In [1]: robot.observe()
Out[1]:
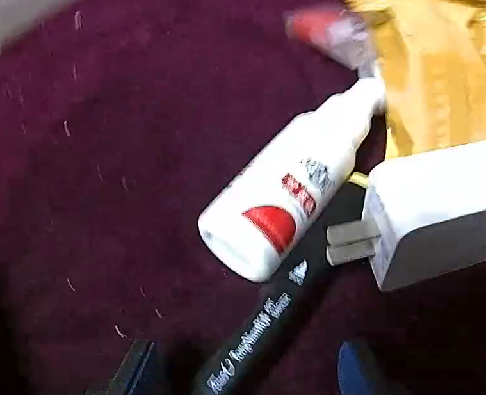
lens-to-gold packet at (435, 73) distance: 11.8 cm.
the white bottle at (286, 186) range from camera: 12.2 cm.
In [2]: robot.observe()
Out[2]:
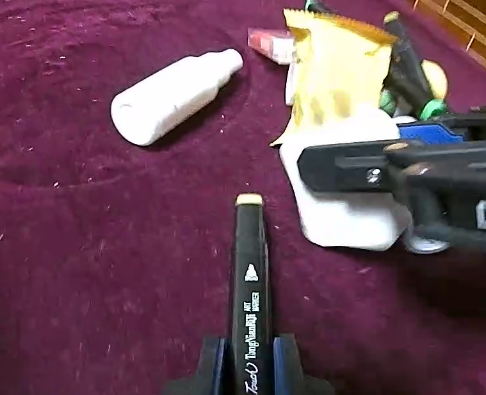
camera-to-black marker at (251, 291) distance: 13.6 cm.
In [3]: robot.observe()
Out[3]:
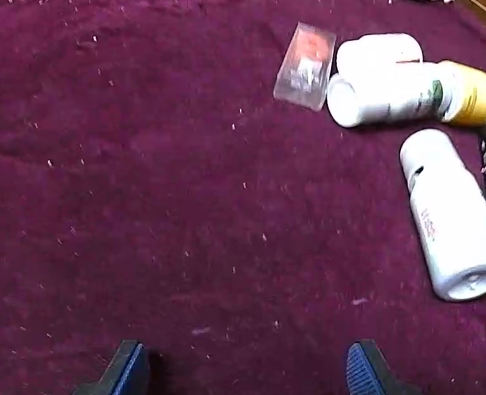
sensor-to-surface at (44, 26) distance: 26.3 cm.
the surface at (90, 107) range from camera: 19.8 cm.
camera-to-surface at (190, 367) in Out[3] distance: 11.8 cm.
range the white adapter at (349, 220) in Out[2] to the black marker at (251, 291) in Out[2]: 5.4 cm.
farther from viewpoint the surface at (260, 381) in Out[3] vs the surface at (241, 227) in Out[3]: The surface at (241, 227) in Out[3].
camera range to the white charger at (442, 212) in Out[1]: 9.3 cm.
